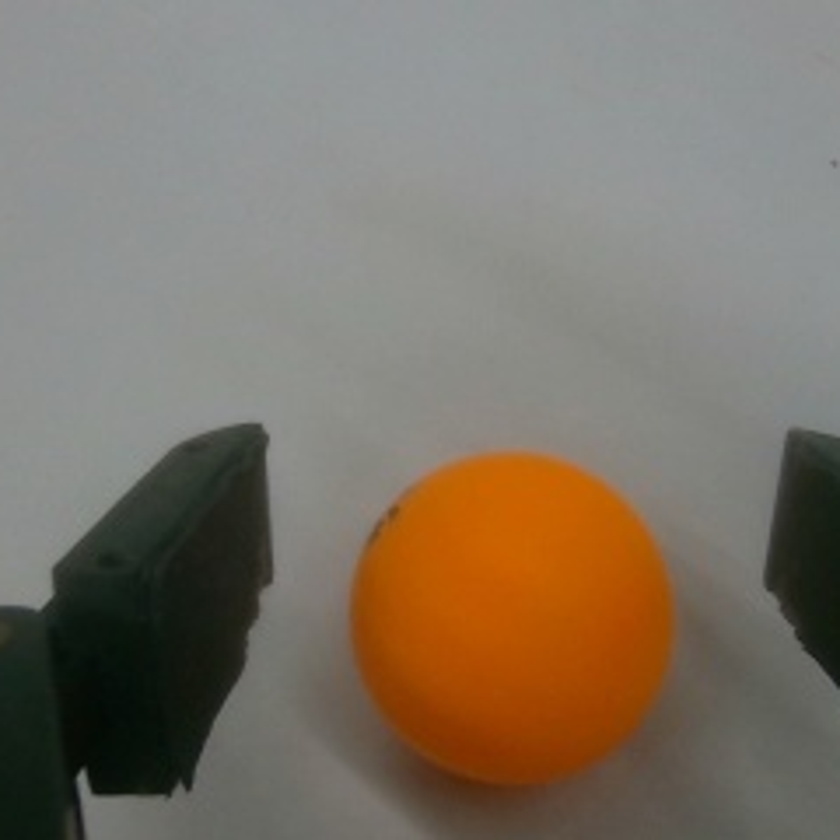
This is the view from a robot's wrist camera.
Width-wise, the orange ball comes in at 1.6 in.
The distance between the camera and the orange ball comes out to 3.4 in.
